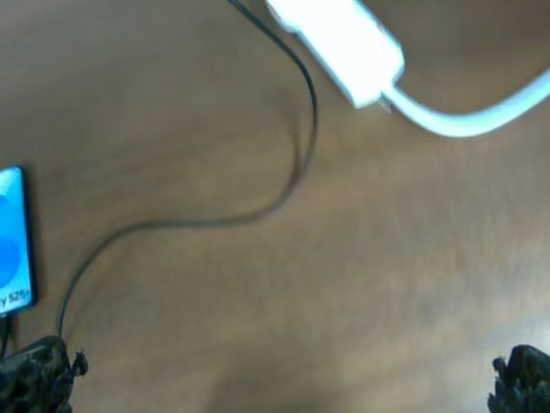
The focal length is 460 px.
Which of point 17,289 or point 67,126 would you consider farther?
point 67,126

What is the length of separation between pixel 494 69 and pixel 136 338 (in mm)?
428

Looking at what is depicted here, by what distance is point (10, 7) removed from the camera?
59.7 centimetres

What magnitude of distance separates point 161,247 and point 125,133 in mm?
139

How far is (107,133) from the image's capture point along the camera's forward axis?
1.658 ft

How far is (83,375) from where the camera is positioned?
43.0 centimetres

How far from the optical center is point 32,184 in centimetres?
50.6

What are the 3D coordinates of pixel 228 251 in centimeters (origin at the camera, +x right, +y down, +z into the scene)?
(-4.4, 4.2, 43.6)

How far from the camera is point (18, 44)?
57.5cm

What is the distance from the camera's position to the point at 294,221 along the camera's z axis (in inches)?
16.94

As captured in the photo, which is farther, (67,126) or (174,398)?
(67,126)

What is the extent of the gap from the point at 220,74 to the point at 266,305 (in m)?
0.253

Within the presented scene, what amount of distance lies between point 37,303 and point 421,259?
376 millimetres

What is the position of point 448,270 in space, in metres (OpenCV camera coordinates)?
(0.150, 0.056, 0.389)

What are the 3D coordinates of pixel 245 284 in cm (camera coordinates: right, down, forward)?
(-2.7, 7.2, 42.3)

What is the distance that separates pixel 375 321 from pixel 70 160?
1.193 ft

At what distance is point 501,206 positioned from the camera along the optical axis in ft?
1.294

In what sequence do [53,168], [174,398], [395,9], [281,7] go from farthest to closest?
[53,168] > [395,9] > [281,7] > [174,398]

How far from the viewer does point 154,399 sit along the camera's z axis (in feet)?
1.347

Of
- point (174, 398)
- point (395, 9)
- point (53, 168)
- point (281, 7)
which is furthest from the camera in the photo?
point (53, 168)

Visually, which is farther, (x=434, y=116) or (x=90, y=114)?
(x=90, y=114)

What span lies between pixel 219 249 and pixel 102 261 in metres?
0.121

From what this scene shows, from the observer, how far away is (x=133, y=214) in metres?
0.468
